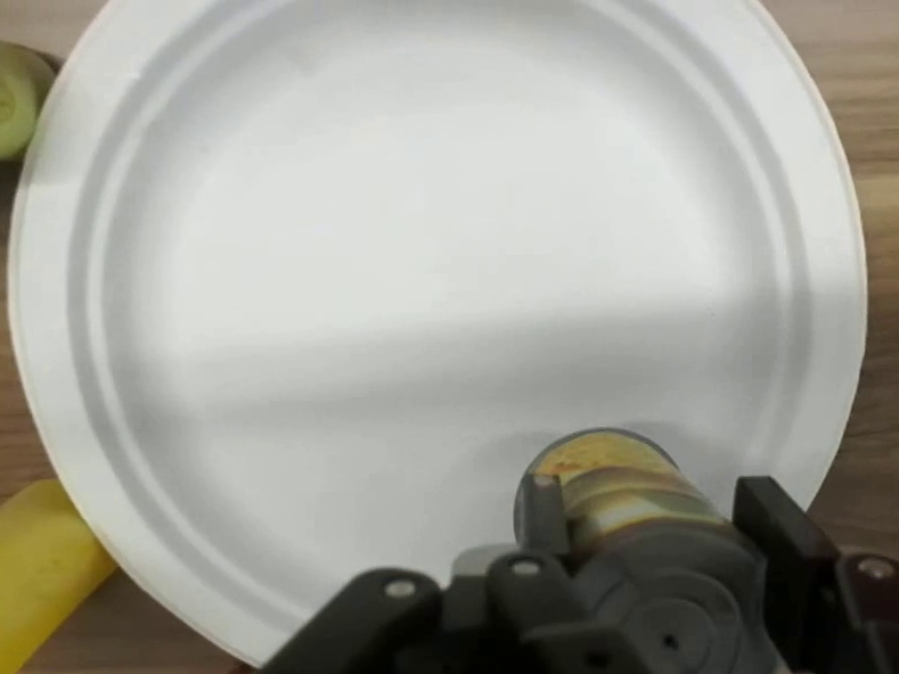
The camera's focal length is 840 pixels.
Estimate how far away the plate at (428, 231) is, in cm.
21.5
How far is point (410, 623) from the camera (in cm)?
11.2
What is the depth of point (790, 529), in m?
0.143
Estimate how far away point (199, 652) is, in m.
0.265
